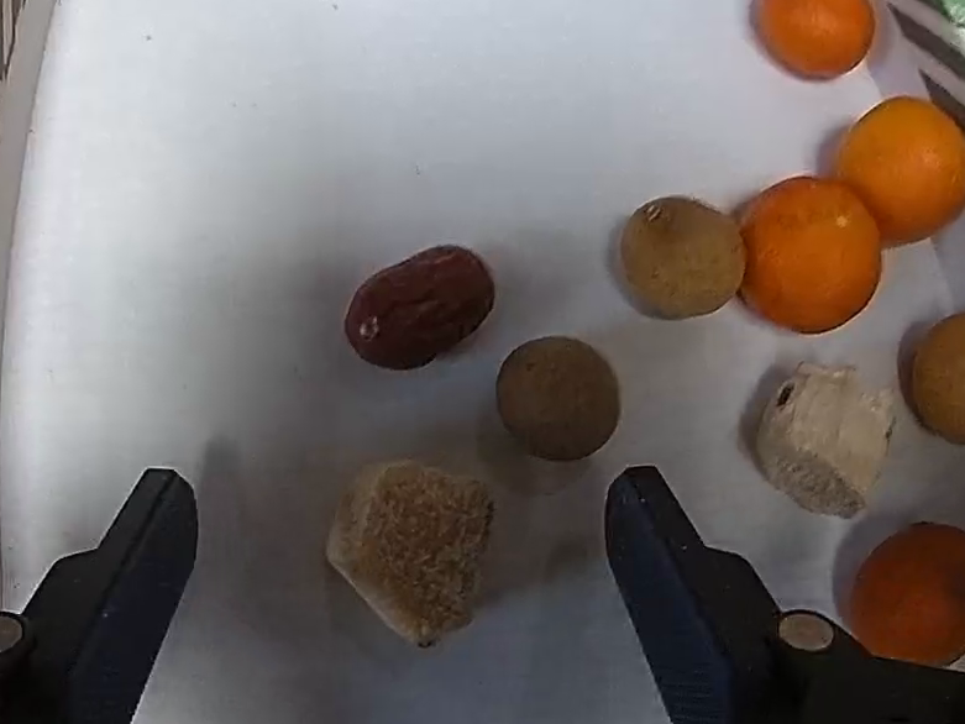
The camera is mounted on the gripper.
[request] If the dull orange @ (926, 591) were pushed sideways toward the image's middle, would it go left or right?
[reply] left
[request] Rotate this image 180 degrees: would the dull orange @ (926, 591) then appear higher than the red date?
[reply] yes
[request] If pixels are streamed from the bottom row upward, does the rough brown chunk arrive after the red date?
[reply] no
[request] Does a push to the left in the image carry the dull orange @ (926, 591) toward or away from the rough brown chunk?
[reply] toward
